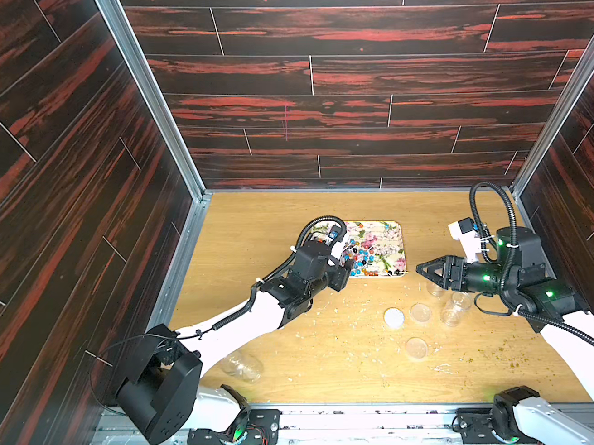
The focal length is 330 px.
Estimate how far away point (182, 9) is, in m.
0.784
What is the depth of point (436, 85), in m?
0.920
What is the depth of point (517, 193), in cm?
124.4
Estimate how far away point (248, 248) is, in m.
1.070
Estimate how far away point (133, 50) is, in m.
0.840
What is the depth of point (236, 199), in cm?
121.1
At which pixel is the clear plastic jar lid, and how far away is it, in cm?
(420, 313), 92.6 cm
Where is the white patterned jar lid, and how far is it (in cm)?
(394, 318), 90.7 cm
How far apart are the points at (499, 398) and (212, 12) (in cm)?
106.8
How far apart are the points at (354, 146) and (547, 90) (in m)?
0.574
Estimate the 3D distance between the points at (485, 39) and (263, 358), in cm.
98.9
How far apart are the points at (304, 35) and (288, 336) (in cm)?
77.2
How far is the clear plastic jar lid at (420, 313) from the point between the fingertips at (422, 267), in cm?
26.2
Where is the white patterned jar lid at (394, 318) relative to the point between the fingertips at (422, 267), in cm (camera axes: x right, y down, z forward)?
-3.1, 16.5, 18.7
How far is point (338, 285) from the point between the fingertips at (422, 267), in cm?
19.3
